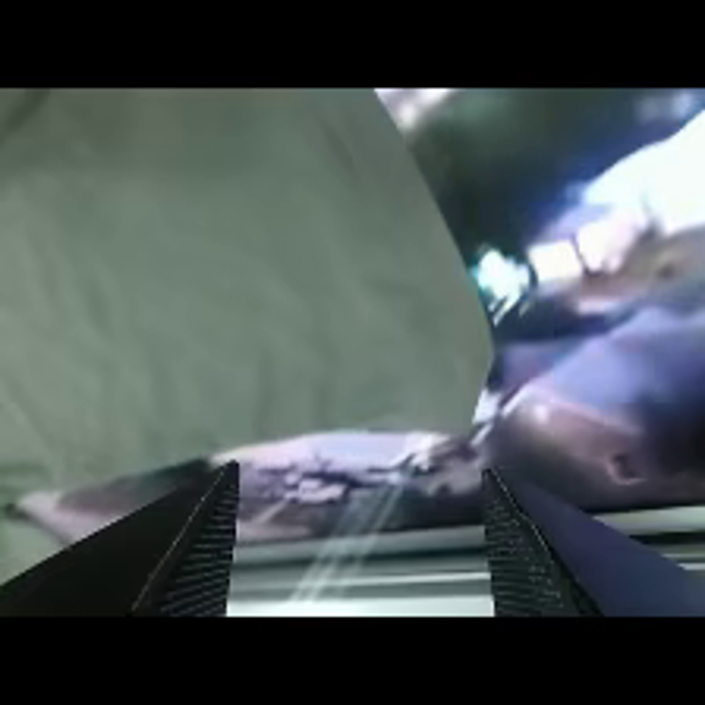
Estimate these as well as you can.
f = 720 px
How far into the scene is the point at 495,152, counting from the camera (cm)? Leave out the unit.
26.5

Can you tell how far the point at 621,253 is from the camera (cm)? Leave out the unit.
26.5

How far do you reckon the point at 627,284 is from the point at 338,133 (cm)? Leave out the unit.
12.5

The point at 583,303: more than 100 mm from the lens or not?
Yes

